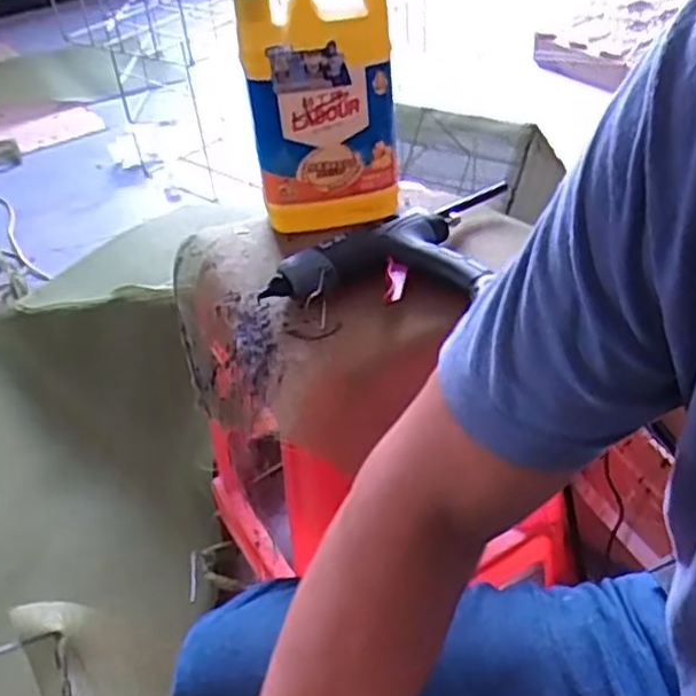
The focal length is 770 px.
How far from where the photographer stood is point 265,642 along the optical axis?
56.5 centimetres

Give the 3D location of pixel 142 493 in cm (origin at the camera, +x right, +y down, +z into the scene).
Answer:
(-29.8, 21.2, 112.9)

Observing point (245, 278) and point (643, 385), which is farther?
point (245, 278)

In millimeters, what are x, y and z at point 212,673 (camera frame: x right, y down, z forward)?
(-99, 239, 567)

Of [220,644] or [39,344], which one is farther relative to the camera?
[39,344]

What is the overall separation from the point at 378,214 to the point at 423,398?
46.9 centimetres

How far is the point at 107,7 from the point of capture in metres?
1.92

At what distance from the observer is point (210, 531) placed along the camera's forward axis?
1.06 meters

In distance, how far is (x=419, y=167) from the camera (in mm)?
1566

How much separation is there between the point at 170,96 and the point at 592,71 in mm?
1255

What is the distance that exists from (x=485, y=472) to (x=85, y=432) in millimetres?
953

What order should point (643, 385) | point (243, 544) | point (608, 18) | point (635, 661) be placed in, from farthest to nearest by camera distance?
point (608, 18)
point (243, 544)
point (635, 661)
point (643, 385)

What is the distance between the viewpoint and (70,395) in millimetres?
1213

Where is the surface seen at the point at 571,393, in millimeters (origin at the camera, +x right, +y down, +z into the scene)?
(97, 20, 329)

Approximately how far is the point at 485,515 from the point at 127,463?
88.3 cm

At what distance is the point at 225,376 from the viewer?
73.8 centimetres

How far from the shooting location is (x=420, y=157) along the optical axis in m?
1.56

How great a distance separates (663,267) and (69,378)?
1.09 meters

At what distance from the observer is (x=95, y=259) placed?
1498mm

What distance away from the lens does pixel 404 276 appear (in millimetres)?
709

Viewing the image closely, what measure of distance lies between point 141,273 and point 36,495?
1.935 ft

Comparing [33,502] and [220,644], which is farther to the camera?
[33,502]

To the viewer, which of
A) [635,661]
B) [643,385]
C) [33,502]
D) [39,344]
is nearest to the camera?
[643,385]
